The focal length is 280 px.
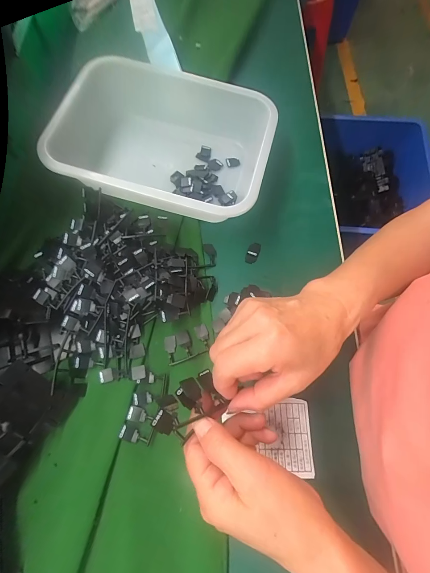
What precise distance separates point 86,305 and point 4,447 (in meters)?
0.145

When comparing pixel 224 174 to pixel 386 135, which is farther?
pixel 386 135

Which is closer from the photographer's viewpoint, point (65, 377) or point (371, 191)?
point (65, 377)

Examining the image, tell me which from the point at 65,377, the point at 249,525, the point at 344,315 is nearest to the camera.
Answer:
the point at 249,525

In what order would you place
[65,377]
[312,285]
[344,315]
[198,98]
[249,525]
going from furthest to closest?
1. [198,98]
2. [65,377]
3. [312,285]
4. [344,315]
5. [249,525]

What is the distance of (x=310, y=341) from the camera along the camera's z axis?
0.642ft

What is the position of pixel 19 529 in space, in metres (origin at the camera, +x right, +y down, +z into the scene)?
(-0.180, 0.224, 0.254)

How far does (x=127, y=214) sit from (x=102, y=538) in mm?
318

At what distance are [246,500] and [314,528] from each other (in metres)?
0.042

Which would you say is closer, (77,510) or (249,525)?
(249,525)

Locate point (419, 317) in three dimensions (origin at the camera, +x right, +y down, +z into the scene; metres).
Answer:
(0.151, 0.023, 0.203)

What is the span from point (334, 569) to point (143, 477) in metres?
0.176

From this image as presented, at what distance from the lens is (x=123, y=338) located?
0.301m

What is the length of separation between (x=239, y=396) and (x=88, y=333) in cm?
18.3

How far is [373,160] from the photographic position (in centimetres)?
105.5

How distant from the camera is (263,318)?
0.660 ft

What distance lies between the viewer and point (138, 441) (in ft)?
0.901

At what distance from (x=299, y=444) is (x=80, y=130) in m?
0.457

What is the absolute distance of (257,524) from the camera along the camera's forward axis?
0.164 meters

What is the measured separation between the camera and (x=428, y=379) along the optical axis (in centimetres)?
18.3

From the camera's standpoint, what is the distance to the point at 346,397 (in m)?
0.280

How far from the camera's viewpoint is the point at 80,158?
380 millimetres

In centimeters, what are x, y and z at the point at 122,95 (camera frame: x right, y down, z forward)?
(-12.2, -25.3, 36.5)
